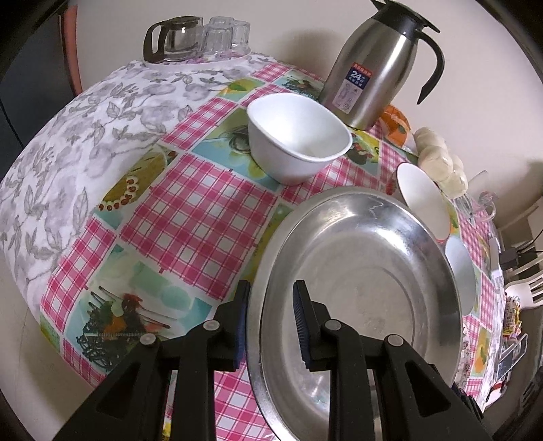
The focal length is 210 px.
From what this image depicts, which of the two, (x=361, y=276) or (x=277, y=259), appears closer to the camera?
(x=277, y=259)

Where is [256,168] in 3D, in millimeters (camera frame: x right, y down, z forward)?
(-16, -75, 232)

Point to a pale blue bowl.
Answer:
[460, 275]

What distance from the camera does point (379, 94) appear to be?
10.09 inches

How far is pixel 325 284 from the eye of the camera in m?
0.150

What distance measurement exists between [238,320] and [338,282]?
0.325 feet

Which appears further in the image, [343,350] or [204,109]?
[204,109]

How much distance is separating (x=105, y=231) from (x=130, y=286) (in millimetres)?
65

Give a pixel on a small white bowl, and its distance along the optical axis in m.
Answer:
(299, 136), 0.253 m

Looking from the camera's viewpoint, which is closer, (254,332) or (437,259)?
(254,332)

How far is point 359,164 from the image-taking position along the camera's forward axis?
0.285m

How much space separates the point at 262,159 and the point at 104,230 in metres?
0.183

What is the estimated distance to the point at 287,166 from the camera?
193 millimetres

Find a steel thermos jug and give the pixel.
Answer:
[370, 64]

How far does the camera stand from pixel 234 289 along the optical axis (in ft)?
0.574

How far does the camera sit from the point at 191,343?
0.063 m

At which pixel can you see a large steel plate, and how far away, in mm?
[360,288], 158 mm

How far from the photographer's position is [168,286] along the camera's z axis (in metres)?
0.160

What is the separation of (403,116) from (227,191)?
449 mm

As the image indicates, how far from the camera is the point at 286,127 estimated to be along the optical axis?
0.245 metres

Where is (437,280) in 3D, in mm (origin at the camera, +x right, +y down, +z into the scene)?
(176, 50, 162)
